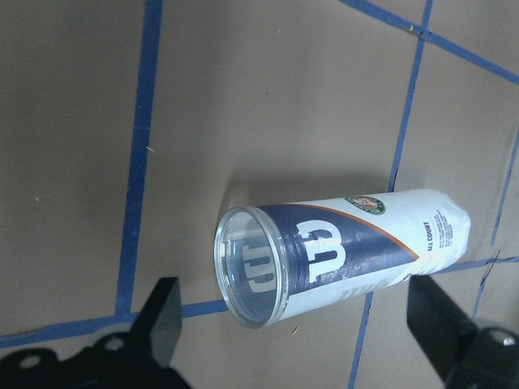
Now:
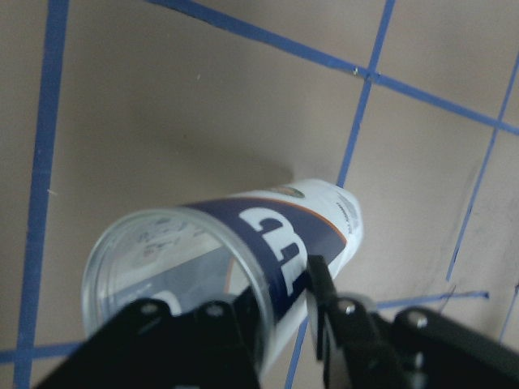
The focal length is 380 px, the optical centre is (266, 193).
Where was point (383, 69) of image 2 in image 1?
[434, 26]
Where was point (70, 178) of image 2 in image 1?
[166, 134]
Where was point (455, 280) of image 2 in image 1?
[499, 245]
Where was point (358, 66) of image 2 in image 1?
[413, 24]
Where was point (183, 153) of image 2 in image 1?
[264, 110]
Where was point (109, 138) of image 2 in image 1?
[199, 93]
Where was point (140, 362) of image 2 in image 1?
on the gripper
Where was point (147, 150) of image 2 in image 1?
[233, 106]
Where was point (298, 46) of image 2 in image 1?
[362, 2]
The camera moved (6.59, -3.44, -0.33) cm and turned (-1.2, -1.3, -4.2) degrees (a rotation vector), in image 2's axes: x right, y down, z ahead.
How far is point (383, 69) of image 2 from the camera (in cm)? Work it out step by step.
In image 1: (434, 26)
Lens distortion: small
With the camera's turn undone = (434, 26) rotated by (1.2, 1.3, 4.2) degrees = (458, 28)
Shift in x = 458 - 383 = 75 px
Pixels from centre = 458 - 266 = 192 px
Depth = (focal length * move right - pixels from centre * move ahead) / shift = (380 * 6.59 - 192 * (-0.33)) / 75 = (2504.2 - (-63.36)) / 75 = 2567.56 / 75 = 34.2 cm
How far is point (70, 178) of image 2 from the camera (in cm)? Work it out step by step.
In image 1: (166, 134)
Lens distortion: small
With the camera's turn undone = (166, 134) rotated by (1.2, 1.3, 4.2) degrees = (180, 119)
Shift in x = 180 - 70 = 110 px
Pixels from centre = 180 - 266 = -86 px
Depth = (focal length * move right - pixels from centre * move ahead) / shift = (380 * 6.59 - (-86) * (-0.33)) / 110 = (2504.2 - 28.38) / 110 = 2475.82 / 110 = 22.5 cm
